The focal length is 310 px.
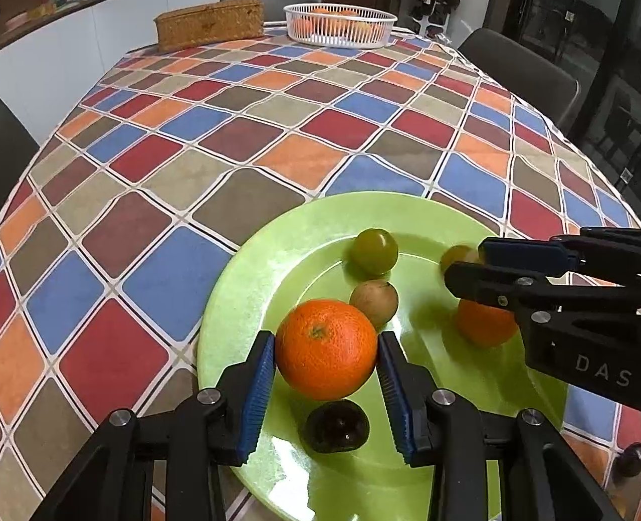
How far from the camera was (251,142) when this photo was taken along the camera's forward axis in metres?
0.286

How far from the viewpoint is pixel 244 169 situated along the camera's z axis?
10.21 inches

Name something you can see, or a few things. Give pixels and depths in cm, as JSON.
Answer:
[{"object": "dark fruit", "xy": [337, 426], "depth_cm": 12.0}, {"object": "orange", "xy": [327, 349], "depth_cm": 10.3}, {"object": "green plate", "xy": [239, 301], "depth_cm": 16.3}]

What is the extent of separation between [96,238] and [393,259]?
0.233m

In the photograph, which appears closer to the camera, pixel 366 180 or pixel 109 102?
pixel 366 180

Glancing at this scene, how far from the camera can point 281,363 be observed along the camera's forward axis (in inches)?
4.30

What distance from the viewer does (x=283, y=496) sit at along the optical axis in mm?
105

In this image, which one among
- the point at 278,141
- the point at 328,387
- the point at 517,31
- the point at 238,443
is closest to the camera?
the point at 238,443

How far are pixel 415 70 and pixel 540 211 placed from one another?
376 mm

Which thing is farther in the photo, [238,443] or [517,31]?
[517,31]

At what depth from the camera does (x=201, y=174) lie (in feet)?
0.837

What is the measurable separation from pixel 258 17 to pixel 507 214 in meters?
0.677

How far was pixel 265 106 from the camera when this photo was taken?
1.108 feet

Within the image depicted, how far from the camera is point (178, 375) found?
153mm

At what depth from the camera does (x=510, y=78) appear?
1.638 ft

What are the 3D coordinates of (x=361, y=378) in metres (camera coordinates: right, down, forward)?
(0.015, 0.043, 0.105)

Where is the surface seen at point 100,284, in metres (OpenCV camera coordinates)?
(-0.160, 0.017, 0.182)

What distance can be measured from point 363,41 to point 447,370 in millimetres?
650
